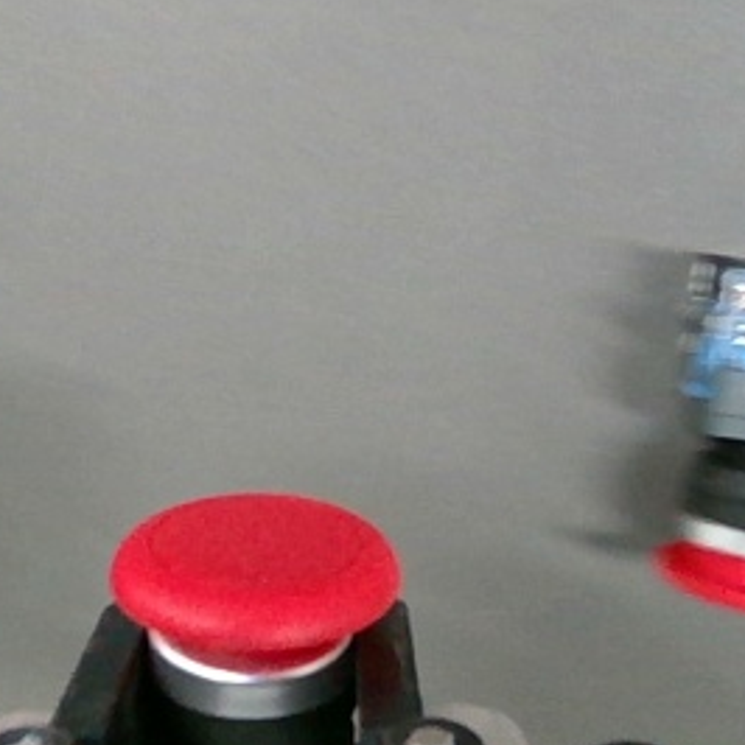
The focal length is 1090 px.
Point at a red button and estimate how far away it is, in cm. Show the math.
Position in the image: (256, 583)
Opposite edges: (113, 582), (399, 582)
Size in the image = 399 − 113 = 286 px
Physical size ≈ 3.6 cm
Distance from the camera = focal length × physical size / size in the image = 1090 × 3.6 / 286 = 13.7 cm
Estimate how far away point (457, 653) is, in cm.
28.3
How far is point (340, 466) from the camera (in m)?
0.28
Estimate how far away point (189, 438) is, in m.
0.28
